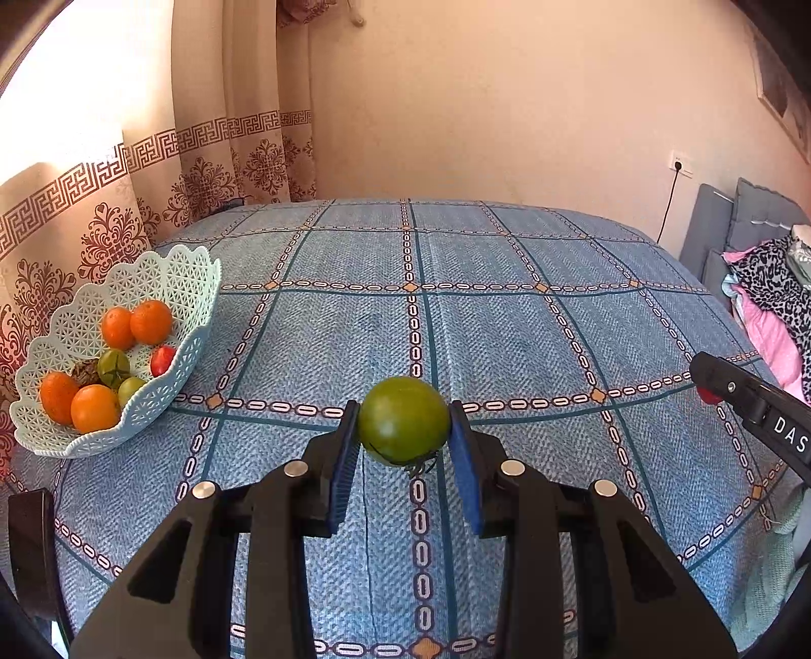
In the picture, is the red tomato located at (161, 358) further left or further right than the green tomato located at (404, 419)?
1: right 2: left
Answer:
2
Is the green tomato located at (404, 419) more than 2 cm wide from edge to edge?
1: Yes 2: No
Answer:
1
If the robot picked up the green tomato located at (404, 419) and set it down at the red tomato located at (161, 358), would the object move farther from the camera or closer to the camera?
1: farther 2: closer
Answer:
1
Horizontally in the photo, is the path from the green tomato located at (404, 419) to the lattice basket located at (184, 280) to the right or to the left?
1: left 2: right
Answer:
1
